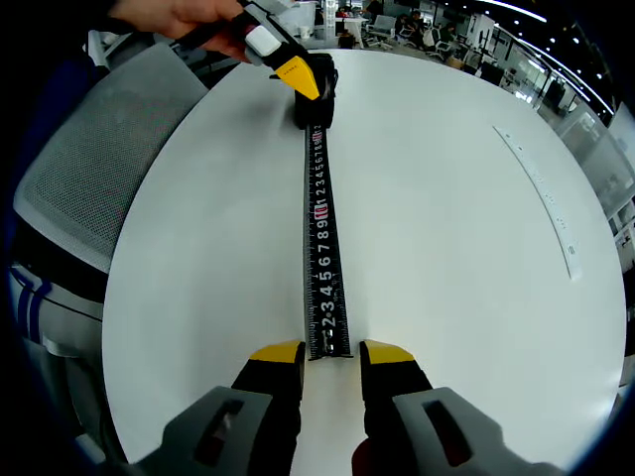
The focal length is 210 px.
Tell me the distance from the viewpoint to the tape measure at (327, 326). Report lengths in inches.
4.5 in from the camera.

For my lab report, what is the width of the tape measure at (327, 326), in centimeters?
Close to 2.4 cm.

